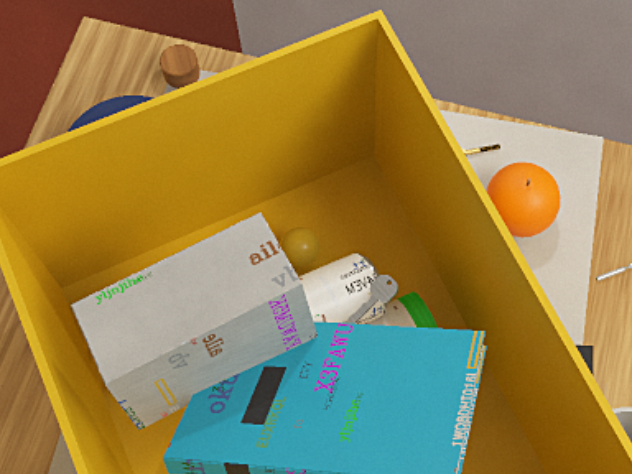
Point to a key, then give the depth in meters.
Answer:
(376, 297), 0.794 meters

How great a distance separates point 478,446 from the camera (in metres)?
0.855

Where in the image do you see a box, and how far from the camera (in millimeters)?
(195, 320), 662 millimeters

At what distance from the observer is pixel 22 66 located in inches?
80.05

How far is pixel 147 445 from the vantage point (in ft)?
2.847

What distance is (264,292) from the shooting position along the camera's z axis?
0.665 meters

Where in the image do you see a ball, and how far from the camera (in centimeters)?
(300, 247), 89.1 centimeters

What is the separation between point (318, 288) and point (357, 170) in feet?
0.622

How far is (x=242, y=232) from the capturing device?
27.14 inches

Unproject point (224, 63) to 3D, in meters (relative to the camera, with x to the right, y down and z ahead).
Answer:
(-0.085, -0.162, 1.005)

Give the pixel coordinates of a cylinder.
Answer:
(180,66)

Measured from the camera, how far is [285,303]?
67.5cm

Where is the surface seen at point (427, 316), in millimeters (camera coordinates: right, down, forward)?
(86, 62, 825)

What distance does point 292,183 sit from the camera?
0.935 m

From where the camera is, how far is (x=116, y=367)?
65.3 centimetres

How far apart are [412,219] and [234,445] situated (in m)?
0.317
